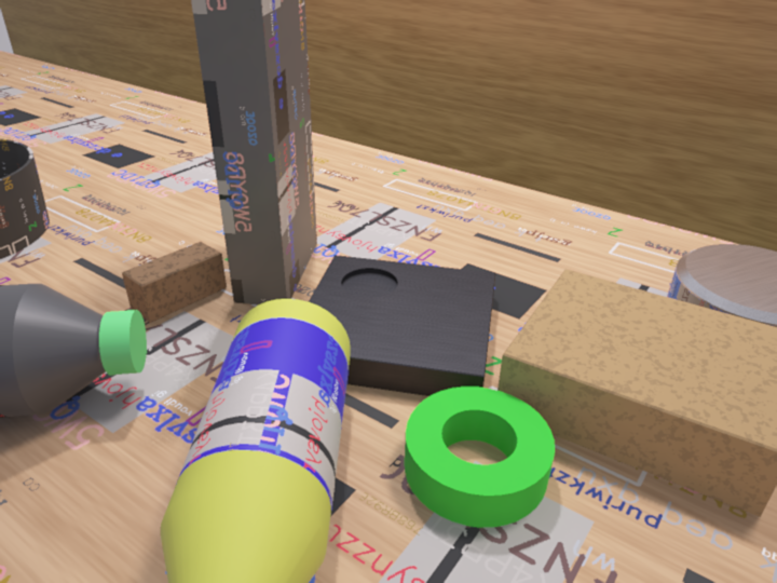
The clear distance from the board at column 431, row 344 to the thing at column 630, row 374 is 0.8 centimeters.
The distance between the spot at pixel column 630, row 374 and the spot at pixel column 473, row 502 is 9.2 centimeters.
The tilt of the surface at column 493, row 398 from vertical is 90 deg.
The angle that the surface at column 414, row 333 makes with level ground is 0 deg.
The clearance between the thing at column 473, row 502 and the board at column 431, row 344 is 1.0 centimeters.
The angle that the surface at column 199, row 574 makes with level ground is 34 deg.
